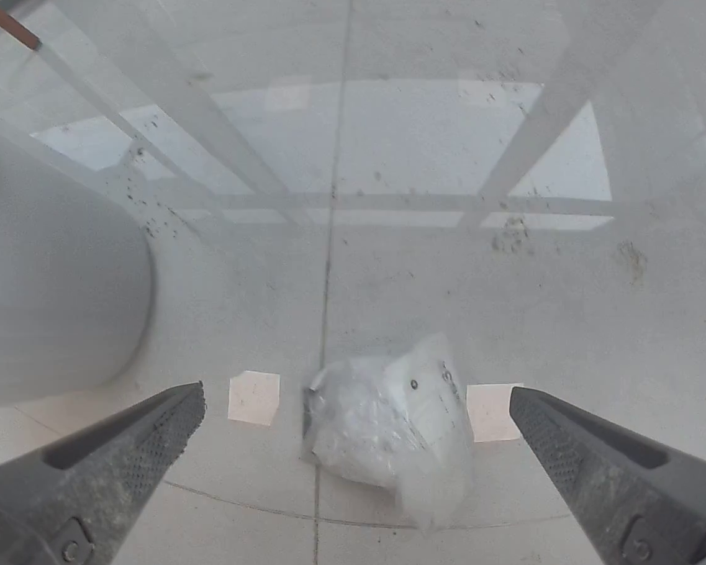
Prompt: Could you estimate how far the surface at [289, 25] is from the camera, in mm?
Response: about 266 mm

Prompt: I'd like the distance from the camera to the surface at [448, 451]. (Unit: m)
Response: about 0.160 m

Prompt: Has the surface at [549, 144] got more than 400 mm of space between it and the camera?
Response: no

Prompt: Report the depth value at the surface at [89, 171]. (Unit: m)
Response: about 0.285 m

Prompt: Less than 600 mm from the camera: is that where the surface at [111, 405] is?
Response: yes

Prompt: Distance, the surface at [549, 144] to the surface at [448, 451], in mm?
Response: about 239 mm

